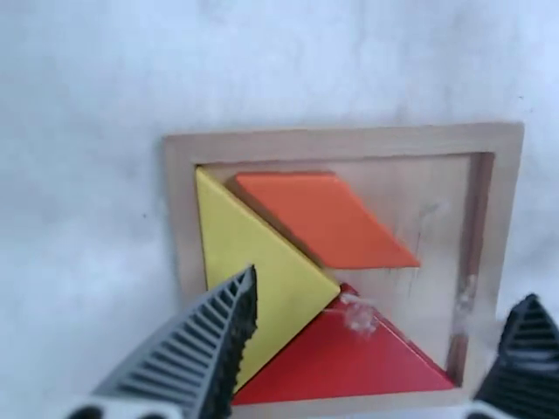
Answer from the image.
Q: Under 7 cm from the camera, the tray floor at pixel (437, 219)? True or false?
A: False
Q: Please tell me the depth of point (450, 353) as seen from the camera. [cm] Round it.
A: ~17 cm
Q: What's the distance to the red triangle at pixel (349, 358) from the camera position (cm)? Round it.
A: ~16 cm
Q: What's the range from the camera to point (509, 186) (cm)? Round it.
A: ~15 cm
